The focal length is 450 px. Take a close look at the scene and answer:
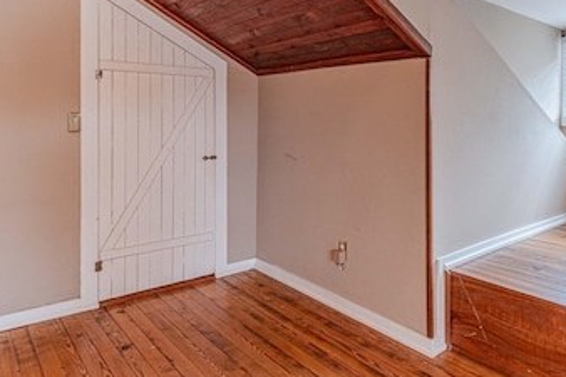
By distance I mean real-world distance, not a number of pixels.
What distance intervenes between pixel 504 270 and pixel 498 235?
479mm

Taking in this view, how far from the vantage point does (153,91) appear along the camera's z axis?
3.45 m

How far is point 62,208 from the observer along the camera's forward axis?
10.6 feet

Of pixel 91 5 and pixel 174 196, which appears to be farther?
pixel 174 196

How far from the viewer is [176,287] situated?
3765mm

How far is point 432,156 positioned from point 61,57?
2504 mm

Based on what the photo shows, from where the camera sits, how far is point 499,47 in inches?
114

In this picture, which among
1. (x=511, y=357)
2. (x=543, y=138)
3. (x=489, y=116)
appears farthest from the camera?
(x=543, y=138)

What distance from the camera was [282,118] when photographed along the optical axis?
12.0ft

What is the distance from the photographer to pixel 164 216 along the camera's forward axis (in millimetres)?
3671

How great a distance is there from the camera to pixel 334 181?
10.5 feet

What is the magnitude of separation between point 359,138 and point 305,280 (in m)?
1.24

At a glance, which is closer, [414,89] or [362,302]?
[414,89]

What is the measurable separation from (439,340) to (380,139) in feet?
4.00

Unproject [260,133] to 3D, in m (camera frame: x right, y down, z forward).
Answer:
(-0.18, -0.51, 3.98)

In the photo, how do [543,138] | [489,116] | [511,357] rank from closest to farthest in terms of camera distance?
[511,357] < [489,116] < [543,138]

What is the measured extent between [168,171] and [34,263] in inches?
40.4

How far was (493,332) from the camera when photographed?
241 cm

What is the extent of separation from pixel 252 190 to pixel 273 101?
2.73 ft

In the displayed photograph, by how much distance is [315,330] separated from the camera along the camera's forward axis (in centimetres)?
296

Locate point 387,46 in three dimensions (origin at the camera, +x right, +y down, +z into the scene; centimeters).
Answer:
(63, -86, 253)

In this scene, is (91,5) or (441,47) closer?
(441,47)

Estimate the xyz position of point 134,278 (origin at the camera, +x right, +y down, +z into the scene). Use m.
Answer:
(-1.07, 0.64, 3.60)
